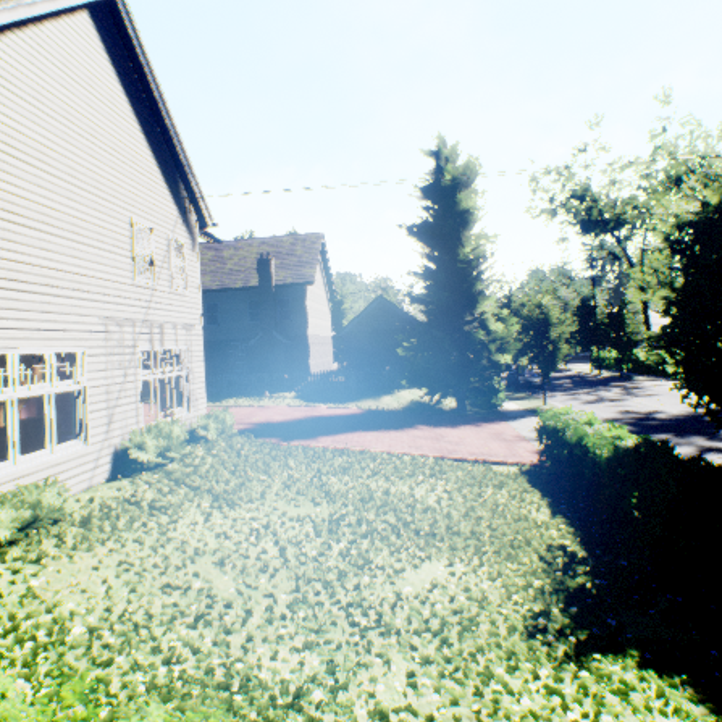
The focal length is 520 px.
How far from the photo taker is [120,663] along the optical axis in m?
5.36

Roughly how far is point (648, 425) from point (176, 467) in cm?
1940

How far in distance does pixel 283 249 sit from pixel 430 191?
1446 cm

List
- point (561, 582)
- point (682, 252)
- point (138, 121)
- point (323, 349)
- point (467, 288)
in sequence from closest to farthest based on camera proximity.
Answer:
point (561, 582)
point (682, 252)
point (138, 121)
point (467, 288)
point (323, 349)

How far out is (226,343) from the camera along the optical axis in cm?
3468

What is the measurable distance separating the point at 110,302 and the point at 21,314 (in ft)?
9.02

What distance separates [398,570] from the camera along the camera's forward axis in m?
8.02

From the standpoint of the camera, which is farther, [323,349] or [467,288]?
[323,349]

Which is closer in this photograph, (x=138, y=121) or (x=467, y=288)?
(x=138, y=121)

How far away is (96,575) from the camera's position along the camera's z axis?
22.5 ft

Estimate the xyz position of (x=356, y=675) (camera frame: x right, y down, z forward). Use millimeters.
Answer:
(-69, 3260, 5589)

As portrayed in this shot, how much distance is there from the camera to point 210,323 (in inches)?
1383

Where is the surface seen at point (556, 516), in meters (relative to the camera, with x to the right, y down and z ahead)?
(4.07, 3.22, 11.31)

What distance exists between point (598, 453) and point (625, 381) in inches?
1349

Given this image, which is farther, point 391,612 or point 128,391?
point 128,391

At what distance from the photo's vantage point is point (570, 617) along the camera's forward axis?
7.16m

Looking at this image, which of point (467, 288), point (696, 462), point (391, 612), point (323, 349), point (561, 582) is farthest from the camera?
point (323, 349)

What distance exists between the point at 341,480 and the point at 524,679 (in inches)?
294

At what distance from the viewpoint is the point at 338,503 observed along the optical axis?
11.1m

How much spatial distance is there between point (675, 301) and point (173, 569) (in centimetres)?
1043

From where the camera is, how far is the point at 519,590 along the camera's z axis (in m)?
7.78

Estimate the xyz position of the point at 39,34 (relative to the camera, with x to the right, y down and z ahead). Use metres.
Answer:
(-6.13, -6.22, 9.16)

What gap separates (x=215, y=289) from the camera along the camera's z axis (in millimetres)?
34171
